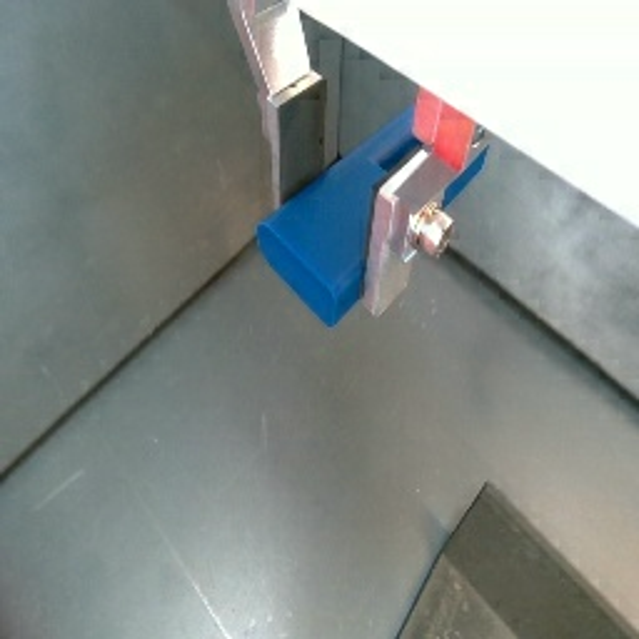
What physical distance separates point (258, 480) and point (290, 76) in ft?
0.563

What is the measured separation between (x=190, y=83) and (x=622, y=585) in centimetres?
35.4

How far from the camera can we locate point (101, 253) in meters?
0.248

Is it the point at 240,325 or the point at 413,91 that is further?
the point at 413,91

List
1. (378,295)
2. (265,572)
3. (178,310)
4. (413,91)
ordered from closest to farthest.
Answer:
1. (378,295)
2. (265,572)
3. (178,310)
4. (413,91)

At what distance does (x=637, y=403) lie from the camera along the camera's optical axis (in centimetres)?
26.3

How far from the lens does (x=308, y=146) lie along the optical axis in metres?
0.149

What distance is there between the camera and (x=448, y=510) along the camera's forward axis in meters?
0.232

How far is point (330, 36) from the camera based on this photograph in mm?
333

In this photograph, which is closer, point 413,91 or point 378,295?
point 378,295

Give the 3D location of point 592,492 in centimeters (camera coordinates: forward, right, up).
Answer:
(23.8, 17.3, -7.9)

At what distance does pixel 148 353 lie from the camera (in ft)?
0.887

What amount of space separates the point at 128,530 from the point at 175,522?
0.027 metres

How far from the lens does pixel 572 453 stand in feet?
0.815

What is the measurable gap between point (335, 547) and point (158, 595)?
3.87 inches

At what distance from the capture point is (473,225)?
0.976 feet

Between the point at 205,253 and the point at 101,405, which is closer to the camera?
the point at 101,405

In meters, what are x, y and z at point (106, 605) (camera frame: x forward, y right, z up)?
(0.207, -0.110, -0.114)

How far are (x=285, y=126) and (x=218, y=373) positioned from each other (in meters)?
0.160

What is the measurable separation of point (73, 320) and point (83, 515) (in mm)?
88

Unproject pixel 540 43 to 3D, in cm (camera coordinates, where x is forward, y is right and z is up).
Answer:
(6.1, 3.6, 3.3)

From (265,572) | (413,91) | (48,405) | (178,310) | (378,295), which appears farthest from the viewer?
(413,91)

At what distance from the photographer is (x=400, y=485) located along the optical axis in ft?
0.779
